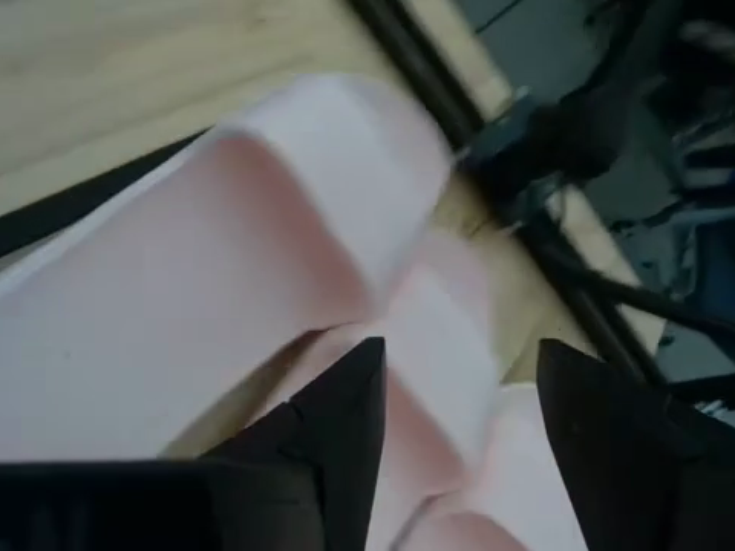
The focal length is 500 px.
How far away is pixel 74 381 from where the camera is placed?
0.264 metres

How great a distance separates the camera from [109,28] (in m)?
0.432

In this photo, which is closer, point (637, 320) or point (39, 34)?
point (39, 34)

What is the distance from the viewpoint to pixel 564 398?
86 mm

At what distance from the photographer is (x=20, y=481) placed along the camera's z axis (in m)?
0.037

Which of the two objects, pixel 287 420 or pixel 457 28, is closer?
pixel 287 420

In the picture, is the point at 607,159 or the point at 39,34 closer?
the point at 39,34

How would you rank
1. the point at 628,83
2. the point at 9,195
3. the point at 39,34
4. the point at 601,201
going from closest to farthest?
1. the point at 9,195
2. the point at 39,34
3. the point at 628,83
4. the point at 601,201

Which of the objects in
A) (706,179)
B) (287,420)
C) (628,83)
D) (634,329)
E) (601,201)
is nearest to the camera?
(287,420)

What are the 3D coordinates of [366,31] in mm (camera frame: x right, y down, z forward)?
(0, -293, 598)

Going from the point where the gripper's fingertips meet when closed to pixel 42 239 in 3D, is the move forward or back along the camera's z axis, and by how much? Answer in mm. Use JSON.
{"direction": "forward", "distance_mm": 250}

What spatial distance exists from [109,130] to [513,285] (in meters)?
0.437

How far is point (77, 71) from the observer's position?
40.6 centimetres

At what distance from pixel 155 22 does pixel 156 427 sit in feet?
1.178

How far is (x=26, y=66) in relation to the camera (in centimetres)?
38.9

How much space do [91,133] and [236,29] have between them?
0.610ft

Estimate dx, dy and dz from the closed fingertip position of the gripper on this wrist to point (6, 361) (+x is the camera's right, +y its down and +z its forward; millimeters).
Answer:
(-192, 21, 144)

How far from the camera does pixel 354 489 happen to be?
0.249 ft

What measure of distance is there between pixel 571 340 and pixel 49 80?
0.593 meters

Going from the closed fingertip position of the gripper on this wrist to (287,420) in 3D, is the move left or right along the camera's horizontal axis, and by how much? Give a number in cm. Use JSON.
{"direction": "left", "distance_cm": 3.2}

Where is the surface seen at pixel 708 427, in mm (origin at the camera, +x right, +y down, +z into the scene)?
(46, 20, 61)

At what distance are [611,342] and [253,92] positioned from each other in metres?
0.524

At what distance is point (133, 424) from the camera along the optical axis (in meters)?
0.276

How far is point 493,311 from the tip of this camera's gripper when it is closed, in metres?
0.466

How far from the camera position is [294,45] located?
0.533 meters

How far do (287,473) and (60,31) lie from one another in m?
0.476

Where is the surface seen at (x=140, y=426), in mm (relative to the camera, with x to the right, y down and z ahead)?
(-122, 81, 278)
